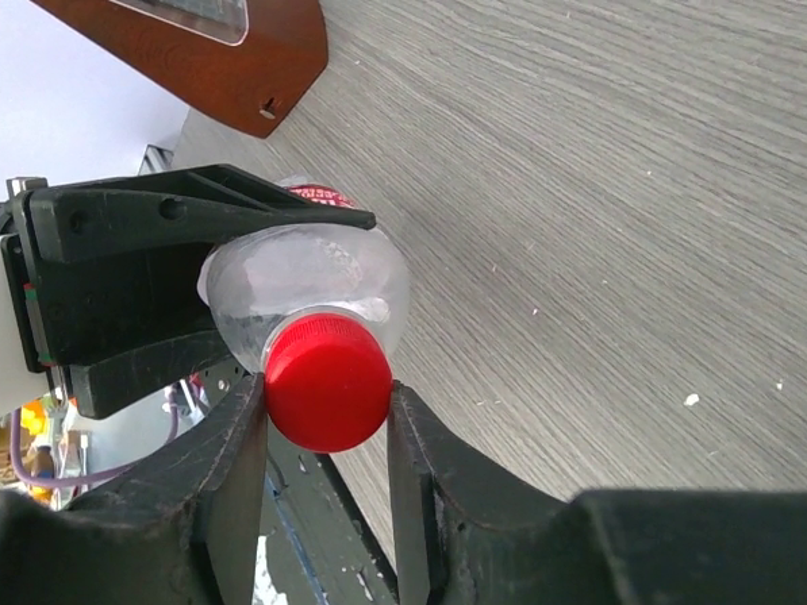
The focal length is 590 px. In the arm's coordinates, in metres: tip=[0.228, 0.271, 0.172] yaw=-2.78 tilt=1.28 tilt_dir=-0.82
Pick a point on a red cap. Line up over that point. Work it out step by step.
Red cap: pixel (326, 367)
Where the gripper would land: (624, 414)
Gap right in the picture ≈ 0.013 m, ignoring height (the point only appears left of the landing spot because of the viewpoint)
Gap up in the picture ≈ 0.005 m
Picture right, in the arm's axes = (cos(yaw), sin(yaw)) = (cos(-2.78), sin(-2.78)) = (-0.935, -0.354)
Picture up, in the arm's axes = (-sin(yaw), cos(yaw)) = (0.354, -0.935)
Move = gap right × picture right + gap up × picture up = 0.013 × (-0.935, -0.354) + 0.005 × (0.354, -0.935) = (-0.010, -0.009) m
Target = tip + move = (0.228, 0.271) + (-0.010, -0.009) = (0.218, 0.262) m
Distance to move = √((-0.010)² + (-0.009)²) = 0.013 m
Lined up before the move (within 0.02 m)? 0.013 < 0.02, so yes
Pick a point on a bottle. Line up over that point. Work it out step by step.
Bottle: pixel (306, 282)
Where the gripper would land: (624, 414)
Gap right in the picture ≈ -0.040 m
Gap up in the picture ≈ 0.042 m
Picture right, in the arm's axes = (cos(yaw), sin(yaw)) = (cos(-2.78), sin(-2.78)) = (-0.935, -0.354)
Picture up, in the arm's axes = (-sin(yaw), cos(yaw)) = (0.354, -0.935)
Move = gap right × picture right + gap up × picture up = -0.040 × (-0.935, -0.354) + 0.042 × (0.354, -0.935) = (0.052, -0.025) m
Target = tip + move = (0.228, 0.271) + (0.052, -0.025) = (0.280, 0.246) m
Distance to move = √(0.052² + (-0.025)²) = 0.058 m
Lined up before the move (within 0.02 m)? 0.058 ≥ 0.02, so no
